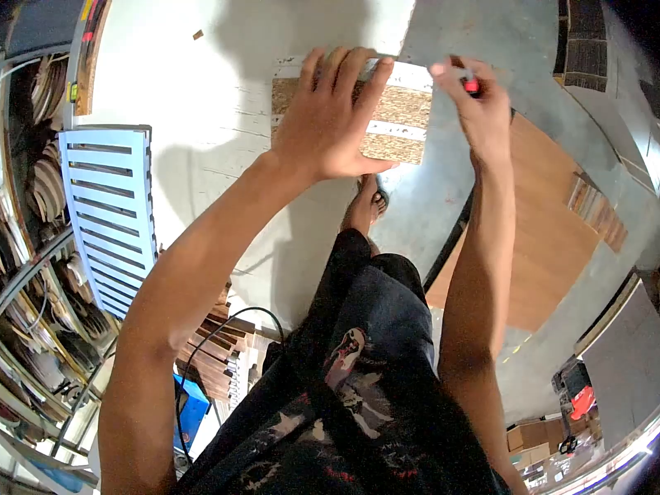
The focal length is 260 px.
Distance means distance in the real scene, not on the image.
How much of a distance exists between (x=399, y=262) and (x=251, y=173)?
22.36 inches

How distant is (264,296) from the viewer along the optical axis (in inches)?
19.98

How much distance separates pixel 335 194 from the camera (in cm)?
38.3

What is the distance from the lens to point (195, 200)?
406 mm

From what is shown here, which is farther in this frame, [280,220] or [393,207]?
[393,207]

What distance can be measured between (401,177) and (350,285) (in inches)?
33.20

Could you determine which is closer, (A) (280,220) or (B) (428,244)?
(A) (280,220)

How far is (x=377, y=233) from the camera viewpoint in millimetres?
1269

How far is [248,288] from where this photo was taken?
0.504 meters

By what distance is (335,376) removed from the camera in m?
0.312

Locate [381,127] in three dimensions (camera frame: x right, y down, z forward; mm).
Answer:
(61, -138, 265)

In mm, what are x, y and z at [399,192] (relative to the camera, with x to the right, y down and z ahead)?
(340, -270, 1198)

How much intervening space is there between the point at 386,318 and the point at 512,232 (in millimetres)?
307

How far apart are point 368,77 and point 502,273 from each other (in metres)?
0.255

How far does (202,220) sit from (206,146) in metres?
0.197

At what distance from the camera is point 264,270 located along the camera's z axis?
48.2 cm

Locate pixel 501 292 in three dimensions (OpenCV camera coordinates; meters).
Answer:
(0.196, 0.048, 0.237)

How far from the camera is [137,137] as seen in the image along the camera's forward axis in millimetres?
309

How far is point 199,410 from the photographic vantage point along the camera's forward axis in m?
0.671

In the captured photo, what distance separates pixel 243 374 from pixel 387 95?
69.4 centimetres
